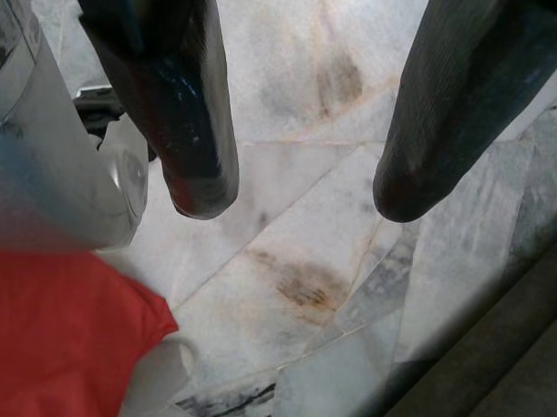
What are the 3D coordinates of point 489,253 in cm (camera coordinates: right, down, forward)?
(51.5, 11.0, 86.9)

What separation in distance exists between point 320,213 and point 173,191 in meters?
0.632

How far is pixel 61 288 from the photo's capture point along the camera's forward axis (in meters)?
0.479

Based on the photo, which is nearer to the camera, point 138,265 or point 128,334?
point 128,334

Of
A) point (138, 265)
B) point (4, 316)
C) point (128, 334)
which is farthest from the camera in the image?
point (138, 265)

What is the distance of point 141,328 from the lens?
1.890 feet

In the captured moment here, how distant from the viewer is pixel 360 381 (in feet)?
2.727

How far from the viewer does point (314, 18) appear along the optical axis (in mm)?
618

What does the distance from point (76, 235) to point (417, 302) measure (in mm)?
791

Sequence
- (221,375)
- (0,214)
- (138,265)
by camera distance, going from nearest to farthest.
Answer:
(0,214), (138,265), (221,375)

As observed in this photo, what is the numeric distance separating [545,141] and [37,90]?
102.3 centimetres

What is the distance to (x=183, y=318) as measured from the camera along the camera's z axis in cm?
67.0

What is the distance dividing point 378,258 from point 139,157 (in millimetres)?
587

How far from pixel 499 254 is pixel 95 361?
0.889m

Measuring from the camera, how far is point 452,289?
33.73 inches

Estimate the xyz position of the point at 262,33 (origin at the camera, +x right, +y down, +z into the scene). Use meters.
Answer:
(-0.027, -0.293, 0.597)

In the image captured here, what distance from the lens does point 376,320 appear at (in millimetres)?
807

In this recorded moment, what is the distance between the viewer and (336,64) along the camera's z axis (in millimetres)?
648

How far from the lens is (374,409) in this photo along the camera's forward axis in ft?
2.830

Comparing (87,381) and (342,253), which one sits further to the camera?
(342,253)

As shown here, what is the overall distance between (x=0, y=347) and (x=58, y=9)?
456 millimetres

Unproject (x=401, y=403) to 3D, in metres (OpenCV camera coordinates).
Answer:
(0.262, 0.417, 0.759)

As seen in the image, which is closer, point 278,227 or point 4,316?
point 4,316
